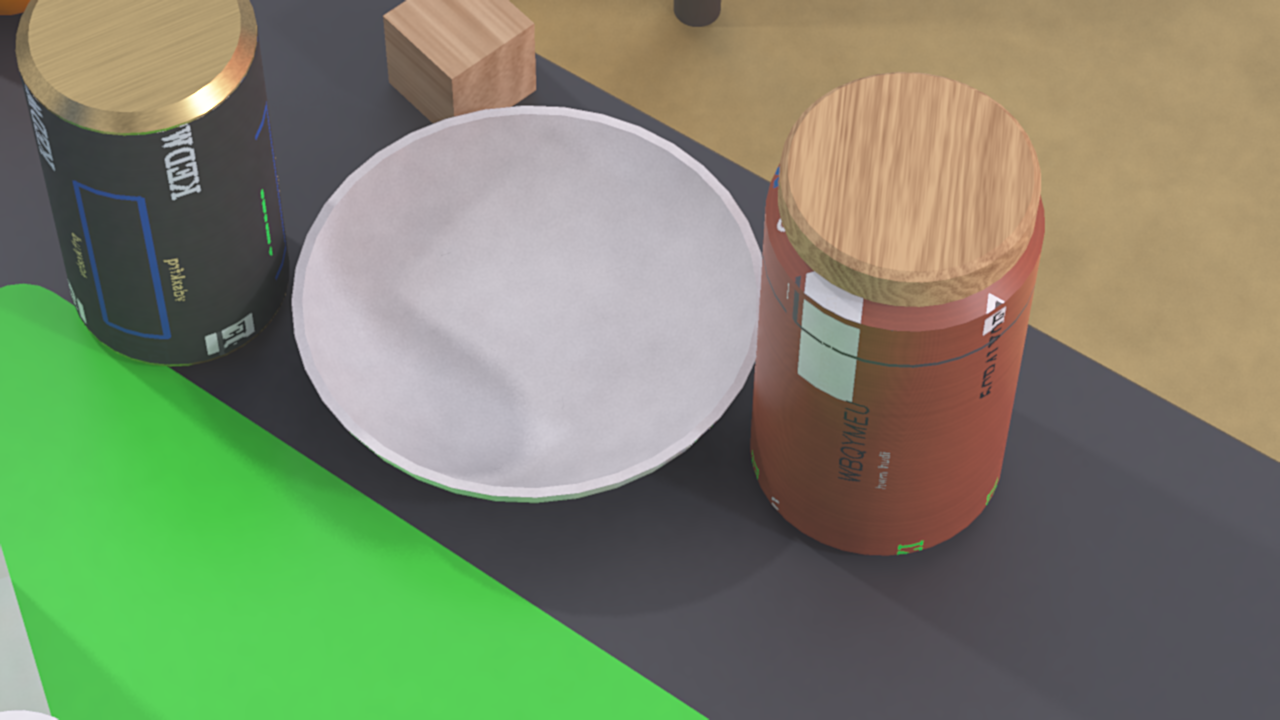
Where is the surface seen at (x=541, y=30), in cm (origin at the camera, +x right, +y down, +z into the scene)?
(-5.8, -19.3, 197.8)

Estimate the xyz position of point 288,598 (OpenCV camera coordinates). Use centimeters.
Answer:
(-10.0, 6.8, 96.6)

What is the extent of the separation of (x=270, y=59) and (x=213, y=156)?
0.15 meters

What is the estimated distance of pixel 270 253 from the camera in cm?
99.1

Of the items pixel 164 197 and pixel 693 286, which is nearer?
pixel 164 197

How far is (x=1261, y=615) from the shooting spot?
966mm

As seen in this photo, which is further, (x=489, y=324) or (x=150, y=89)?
(x=489, y=324)

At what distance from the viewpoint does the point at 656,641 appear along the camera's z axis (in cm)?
96.0

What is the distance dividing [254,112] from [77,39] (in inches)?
2.07

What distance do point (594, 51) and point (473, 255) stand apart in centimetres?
95.5

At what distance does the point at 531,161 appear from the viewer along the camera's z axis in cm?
102.8

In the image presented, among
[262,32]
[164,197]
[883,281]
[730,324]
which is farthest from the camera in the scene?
[262,32]

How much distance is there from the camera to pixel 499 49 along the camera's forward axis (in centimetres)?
103.7

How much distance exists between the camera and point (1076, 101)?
1.95 meters

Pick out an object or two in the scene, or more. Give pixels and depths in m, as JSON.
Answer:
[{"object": "can", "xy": [158, 170], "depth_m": 0.924}, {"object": "jar", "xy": [893, 311], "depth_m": 0.872}]

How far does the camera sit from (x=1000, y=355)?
2.961 feet

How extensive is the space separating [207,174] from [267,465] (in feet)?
0.33

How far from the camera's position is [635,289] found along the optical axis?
1021 mm
